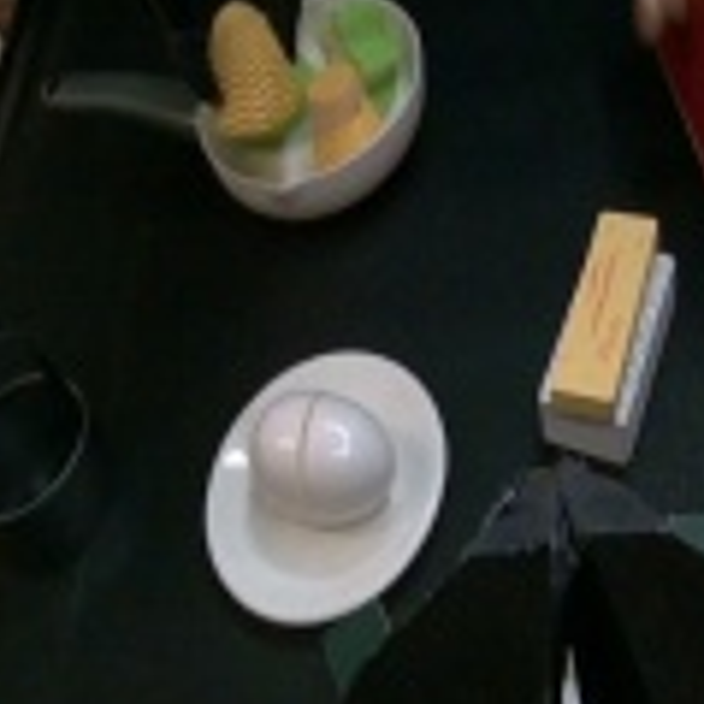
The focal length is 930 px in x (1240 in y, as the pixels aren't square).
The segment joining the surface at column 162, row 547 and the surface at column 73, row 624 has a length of 0.04 metres.
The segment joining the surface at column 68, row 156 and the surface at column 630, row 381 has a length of 0.34 metres.
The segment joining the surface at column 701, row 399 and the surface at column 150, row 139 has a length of 0.32 metres.
